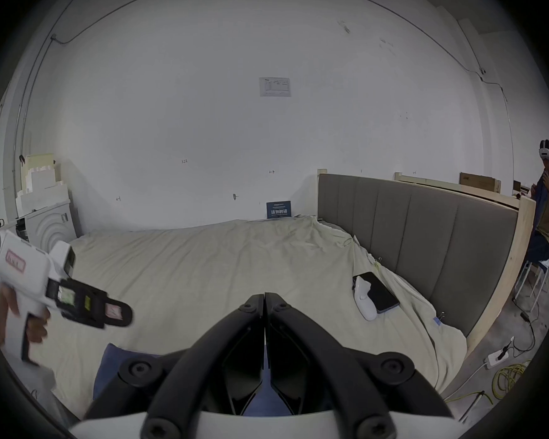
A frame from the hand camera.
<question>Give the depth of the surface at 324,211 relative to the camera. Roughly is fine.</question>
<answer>Approximately 1.09 meters.</answer>
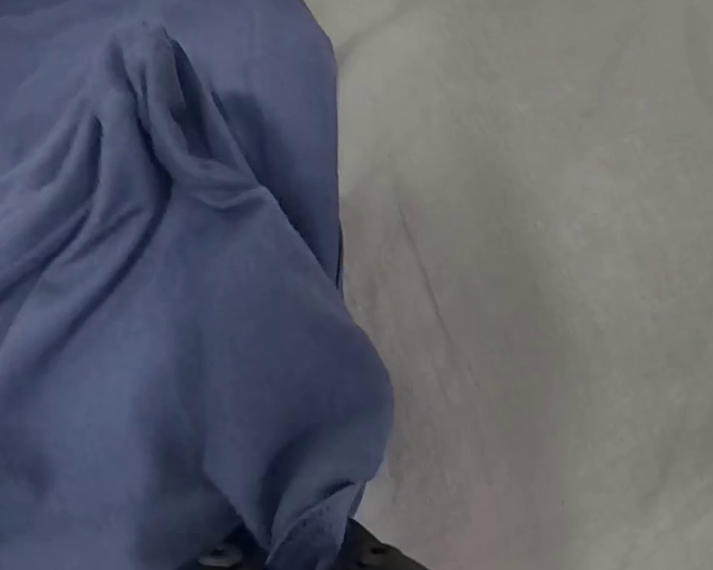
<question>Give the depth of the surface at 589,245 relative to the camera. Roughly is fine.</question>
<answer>Approximately 0.14 meters.</answer>
